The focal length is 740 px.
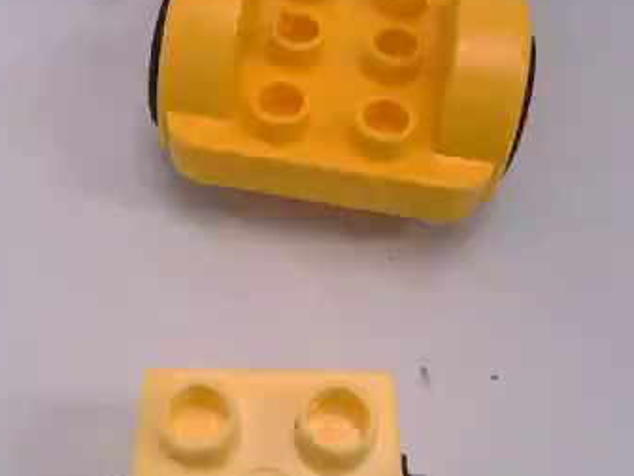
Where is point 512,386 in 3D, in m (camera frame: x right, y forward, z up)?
(0.031, 0.119, -0.024)

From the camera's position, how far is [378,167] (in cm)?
11.5

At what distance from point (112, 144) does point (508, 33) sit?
7.2 cm

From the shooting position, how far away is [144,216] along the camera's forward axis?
0.129 m

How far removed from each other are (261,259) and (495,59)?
0.049m

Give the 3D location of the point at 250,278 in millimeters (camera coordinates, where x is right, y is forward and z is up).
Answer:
(-12, 125, -7)

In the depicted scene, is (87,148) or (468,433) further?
(87,148)

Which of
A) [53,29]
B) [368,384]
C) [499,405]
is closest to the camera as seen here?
[368,384]

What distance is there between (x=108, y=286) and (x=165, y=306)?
0.41 inches

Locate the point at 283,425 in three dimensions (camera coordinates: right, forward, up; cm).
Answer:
(-0.4, 9.2, -2.3)

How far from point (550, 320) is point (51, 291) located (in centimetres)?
8.3

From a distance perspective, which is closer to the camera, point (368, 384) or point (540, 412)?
point (368, 384)

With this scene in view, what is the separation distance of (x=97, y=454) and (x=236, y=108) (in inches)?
2.25

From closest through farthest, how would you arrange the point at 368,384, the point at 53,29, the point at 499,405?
the point at 368,384 → the point at 499,405 → the point at 53,29

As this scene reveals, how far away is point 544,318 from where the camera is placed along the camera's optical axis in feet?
0.413

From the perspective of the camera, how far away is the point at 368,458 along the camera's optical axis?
9.0 centimetres

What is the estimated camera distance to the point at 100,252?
12.5cm

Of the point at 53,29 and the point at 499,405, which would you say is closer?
the point at 499,405

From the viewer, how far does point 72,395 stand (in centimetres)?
11.1

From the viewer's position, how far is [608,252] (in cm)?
13.4

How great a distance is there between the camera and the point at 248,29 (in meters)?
0.120

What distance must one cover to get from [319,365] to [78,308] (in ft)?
0.133

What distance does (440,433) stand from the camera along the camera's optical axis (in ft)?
0.372
